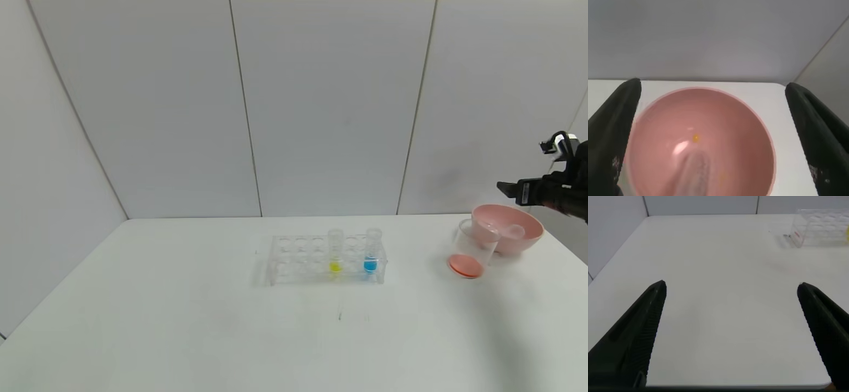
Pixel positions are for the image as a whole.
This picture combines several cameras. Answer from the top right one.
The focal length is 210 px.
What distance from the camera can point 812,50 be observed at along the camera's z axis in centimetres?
32.1

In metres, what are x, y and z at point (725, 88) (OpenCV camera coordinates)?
(0.010, -0.015, 0.346)

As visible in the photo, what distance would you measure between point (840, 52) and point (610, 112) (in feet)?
1.10

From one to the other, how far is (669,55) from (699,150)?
0.14 m

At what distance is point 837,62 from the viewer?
1.105 feet

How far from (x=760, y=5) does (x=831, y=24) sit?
0.11 m

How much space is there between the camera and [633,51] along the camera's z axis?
0.27 meters

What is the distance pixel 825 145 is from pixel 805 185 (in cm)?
23.6

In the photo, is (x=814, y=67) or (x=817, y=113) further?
(x=814, y=67)

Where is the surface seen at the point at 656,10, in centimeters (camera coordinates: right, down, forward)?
(-6.9, -9.8, 22.4)

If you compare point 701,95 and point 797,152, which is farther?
point 797,152

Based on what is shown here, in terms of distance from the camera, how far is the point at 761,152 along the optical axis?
0.758ft

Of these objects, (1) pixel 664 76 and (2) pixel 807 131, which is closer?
(2) pixel 807 131

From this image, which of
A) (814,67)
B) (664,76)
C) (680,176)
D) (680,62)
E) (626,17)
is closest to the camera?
(626,17)

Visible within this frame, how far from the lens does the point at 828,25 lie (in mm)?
285

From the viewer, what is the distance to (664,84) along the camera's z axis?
0.33 m

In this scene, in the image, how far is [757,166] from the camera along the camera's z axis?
0.756 feet

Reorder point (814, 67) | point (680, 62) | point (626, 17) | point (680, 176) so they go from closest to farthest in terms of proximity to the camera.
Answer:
point (626, 17) → point (680, 176) → point (680, 62) → point (814, 67)

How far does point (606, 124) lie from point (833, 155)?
0.283ft

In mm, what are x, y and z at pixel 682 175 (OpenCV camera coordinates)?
(-44, 94, 247)

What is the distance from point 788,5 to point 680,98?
165 mm

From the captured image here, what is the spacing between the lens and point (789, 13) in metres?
0.26

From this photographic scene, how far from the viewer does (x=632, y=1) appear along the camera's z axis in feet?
0.69
